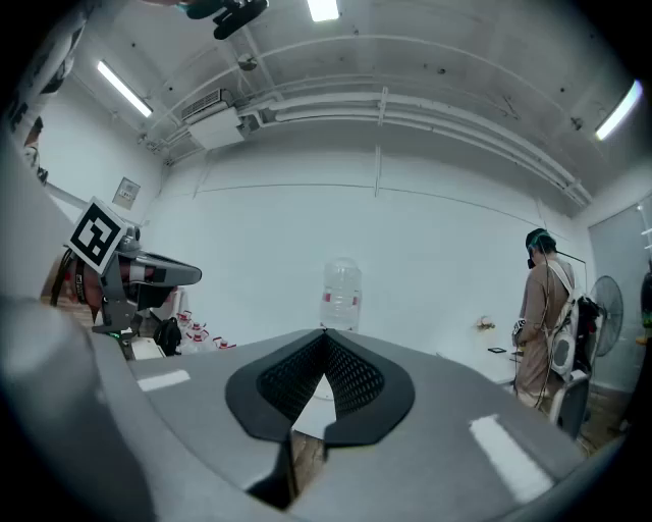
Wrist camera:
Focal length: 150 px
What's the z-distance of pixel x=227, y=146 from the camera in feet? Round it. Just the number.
7
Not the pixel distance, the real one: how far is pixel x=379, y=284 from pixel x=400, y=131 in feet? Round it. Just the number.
6
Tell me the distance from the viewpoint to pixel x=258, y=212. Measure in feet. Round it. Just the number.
5
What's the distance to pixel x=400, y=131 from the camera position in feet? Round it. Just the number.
5
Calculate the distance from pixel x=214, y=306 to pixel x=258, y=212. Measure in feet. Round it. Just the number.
4
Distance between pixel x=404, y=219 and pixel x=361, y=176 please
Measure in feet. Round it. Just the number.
2
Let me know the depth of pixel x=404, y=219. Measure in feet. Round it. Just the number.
4
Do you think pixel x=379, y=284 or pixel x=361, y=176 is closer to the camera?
pixel x=379, y=284
